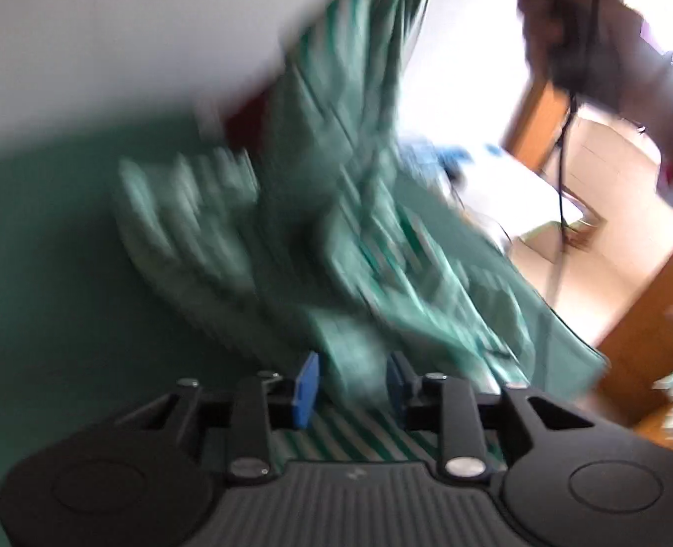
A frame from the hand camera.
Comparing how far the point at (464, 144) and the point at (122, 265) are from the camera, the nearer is the point at (122, 265).
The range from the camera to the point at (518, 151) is 130cm.
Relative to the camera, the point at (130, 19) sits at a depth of 48cm.
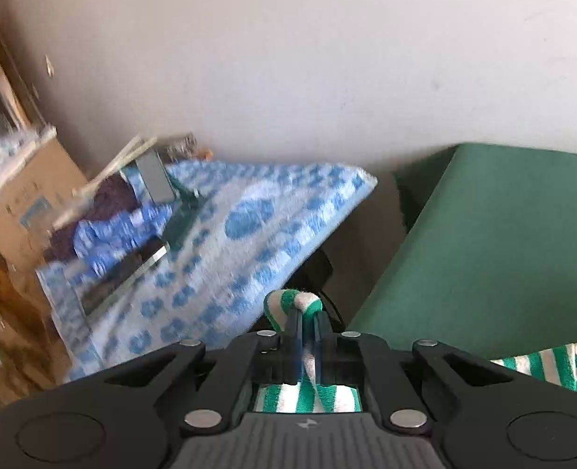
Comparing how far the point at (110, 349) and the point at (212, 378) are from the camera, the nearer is the point at (212, 378).
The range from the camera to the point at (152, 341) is 38cm.
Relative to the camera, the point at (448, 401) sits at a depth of 6cm.
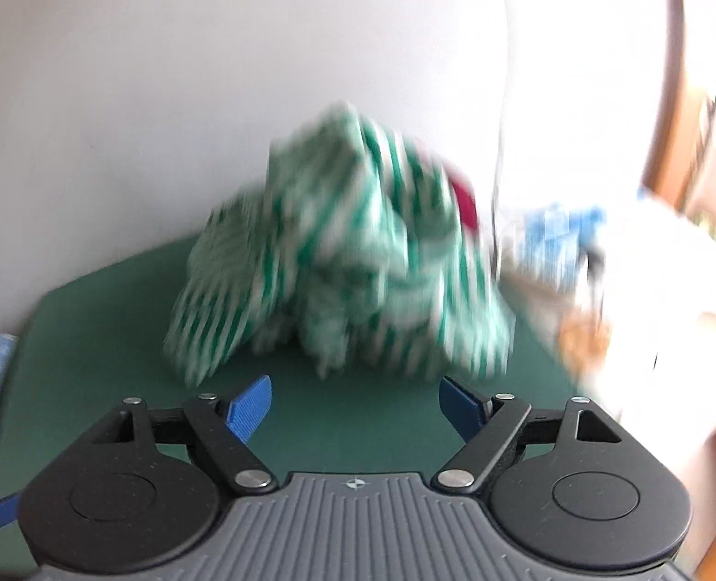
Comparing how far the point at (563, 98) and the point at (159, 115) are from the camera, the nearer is the point at (159, 115).
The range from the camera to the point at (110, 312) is 39cm.
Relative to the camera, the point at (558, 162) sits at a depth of 61cm.
